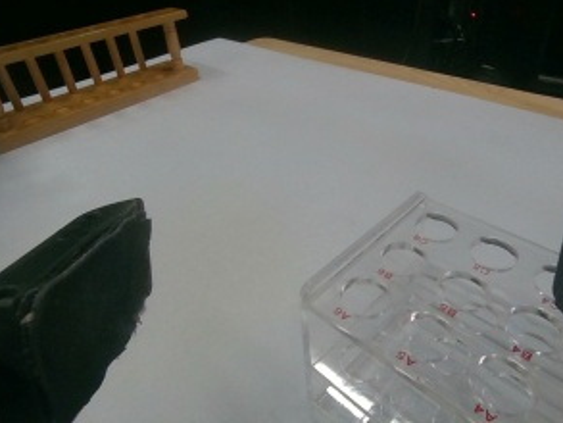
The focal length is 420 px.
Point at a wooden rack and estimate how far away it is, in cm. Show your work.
Pixel: (20, 124)
Edge pixels: (64, 34), (84, 122)
Size in pixels = sqrt((84 - 64)^2 + (122 - 34)^2) = 90 px
Physical size ≈ 8.8 cm
Distance = focal length * physical size / size in pixels = 420 * 8.8 / 90 = 41.1 cm
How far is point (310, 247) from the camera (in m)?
0.27
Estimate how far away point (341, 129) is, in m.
0.40
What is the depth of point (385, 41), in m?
1.58
